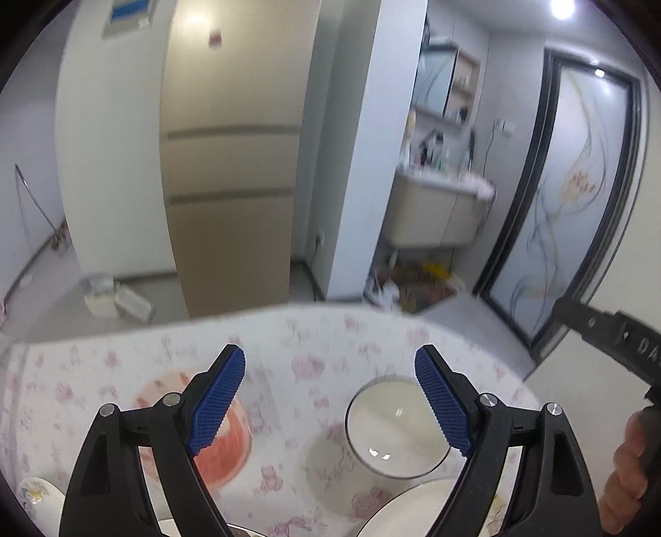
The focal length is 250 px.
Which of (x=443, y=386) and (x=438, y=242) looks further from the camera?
(x=438, y=242)

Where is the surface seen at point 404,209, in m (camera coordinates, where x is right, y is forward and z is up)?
(0.392, 1.260, 0.365)

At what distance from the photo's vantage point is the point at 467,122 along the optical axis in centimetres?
142.8

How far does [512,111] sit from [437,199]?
102.0 centimetres

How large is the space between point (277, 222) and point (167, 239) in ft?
2.83

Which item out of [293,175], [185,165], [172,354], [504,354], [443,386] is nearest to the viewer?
[443,386]

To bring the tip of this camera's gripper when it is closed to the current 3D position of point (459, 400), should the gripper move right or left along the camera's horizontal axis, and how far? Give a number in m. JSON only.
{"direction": "right", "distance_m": 0.044}

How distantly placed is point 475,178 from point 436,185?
44.6cm

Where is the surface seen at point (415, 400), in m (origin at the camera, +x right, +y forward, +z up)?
(0.097, 0.253, -0.138)

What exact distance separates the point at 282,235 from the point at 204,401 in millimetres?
995

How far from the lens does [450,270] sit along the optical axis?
2.02 metres

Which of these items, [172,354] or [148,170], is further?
[148,170]

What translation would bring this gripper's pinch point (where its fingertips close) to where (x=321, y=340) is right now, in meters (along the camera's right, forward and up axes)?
(-0.013, 0.249, -0.059)

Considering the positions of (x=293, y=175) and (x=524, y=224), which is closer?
(x=293, y=175)

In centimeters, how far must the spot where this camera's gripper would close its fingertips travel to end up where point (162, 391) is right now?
18.7

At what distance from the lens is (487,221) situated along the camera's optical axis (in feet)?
5.20

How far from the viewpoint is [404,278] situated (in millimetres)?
1855

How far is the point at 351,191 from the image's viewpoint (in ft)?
3.58

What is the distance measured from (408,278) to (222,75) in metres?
1.72

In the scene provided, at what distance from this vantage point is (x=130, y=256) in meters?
1.27

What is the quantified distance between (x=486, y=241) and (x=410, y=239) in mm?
754

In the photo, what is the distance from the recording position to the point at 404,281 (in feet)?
5.97

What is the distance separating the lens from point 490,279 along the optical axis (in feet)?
5.50

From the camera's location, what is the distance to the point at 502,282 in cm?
159.7

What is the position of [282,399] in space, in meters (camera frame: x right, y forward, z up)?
(-0.060, 0.289, -0.152)

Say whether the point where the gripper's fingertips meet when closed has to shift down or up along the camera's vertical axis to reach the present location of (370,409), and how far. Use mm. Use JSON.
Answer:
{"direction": "down", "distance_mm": 109}

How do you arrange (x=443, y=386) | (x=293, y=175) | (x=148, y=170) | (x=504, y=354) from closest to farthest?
(x=443, y=386), (x=293, y=175), (x=148, y=170), (x=504, y=354)
